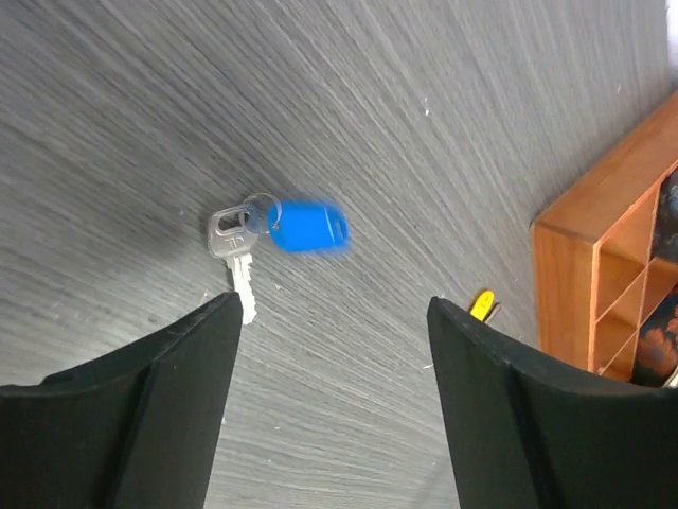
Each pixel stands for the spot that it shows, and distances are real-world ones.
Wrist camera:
Measured point to point, the point at column 88, row 237 and the point at column 361, row 266 are 128mm apart.
The point at column 88, row 237 sits 143mm from the camera.
From where the picture was taken, the point at column 290, row 335 is about 210mm away.
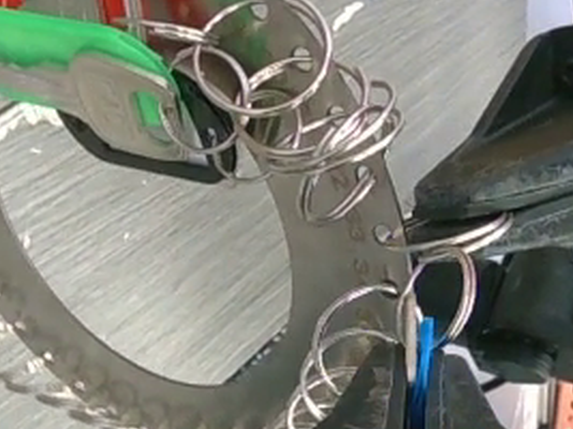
Measured point to point, the point at column 447, row 187 and the point at column 104, row 318 are 247mm apart.
The point at column 104, row 318 sits 365mm from the camera.
From where the picture was taken, the point at column 503, row 181 is about 143mm away.
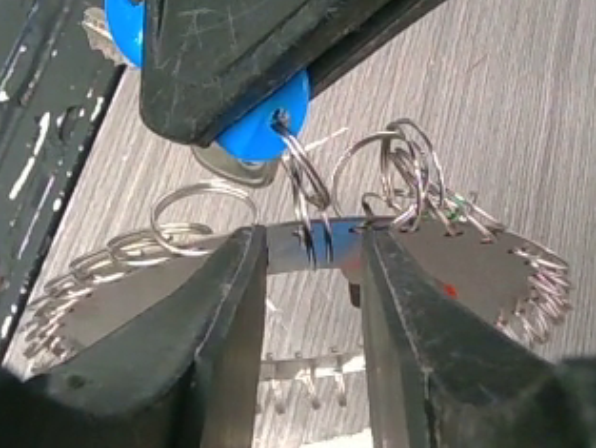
Measured point to point, the point at column 579, row 342 and the point at column 576, row 227 are 54mm apart.
The point at column 438, row 113 sits 382mm from the camera.
From where the picture was taken, the point at column 246, row 94 is about 113mm away.
